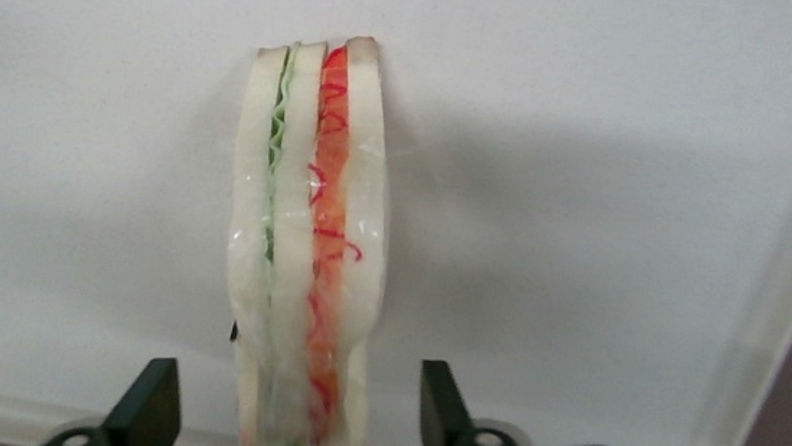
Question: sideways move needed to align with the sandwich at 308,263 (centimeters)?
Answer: 0.2 to the right

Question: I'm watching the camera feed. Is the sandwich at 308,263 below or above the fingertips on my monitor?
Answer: above

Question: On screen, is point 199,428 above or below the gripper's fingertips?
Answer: below

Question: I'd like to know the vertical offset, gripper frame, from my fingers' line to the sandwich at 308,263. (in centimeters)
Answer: 3.5 up

